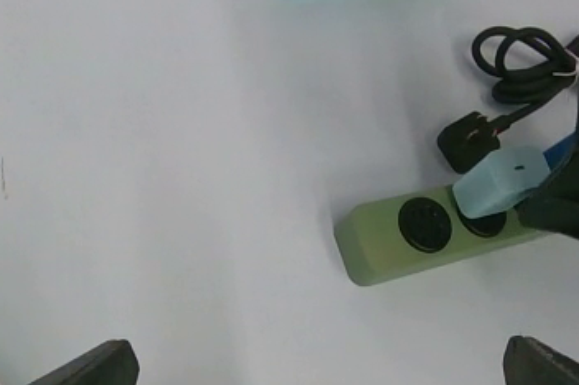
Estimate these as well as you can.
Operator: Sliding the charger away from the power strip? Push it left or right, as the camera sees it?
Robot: right
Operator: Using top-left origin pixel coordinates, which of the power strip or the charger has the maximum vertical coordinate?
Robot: the power strip
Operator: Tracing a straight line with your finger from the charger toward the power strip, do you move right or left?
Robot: left
